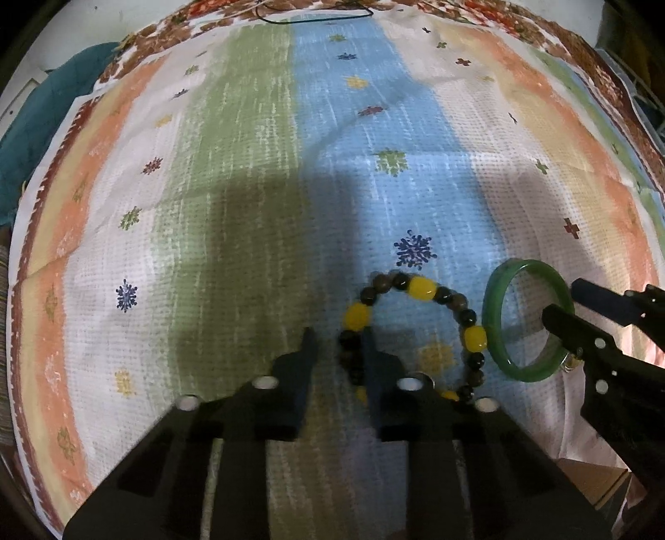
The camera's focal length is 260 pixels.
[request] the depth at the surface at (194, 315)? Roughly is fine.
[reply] 0.12m.
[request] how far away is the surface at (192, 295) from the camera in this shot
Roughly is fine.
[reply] 0.13m.
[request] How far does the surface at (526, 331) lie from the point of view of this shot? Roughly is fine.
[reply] 0.12m.
